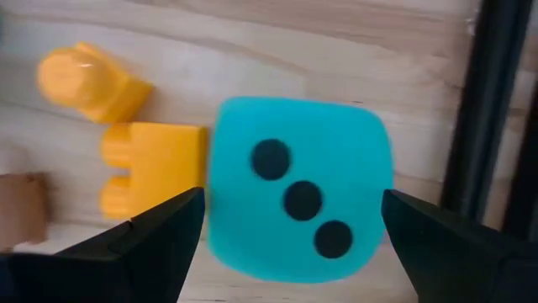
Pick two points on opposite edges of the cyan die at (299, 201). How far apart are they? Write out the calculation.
True size ≈ 7.7 cm
Opposite edges: (295, 281), (305, 100)
Size in the image = sqrt((305 - 295)^2 + (281 - 100)^2) = 181 px
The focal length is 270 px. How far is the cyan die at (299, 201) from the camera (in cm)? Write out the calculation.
Depth = focal length * true size / size in the image = 270 * 7.7 / 181 = 11.5 cm
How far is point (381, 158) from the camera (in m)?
0.118
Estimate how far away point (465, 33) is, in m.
0.193
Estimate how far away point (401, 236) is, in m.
0.093
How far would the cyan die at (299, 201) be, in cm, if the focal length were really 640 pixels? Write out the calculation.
Depth = focal length * true size / size in the image = 640 * 7.7 / 181 = 27.2 cm
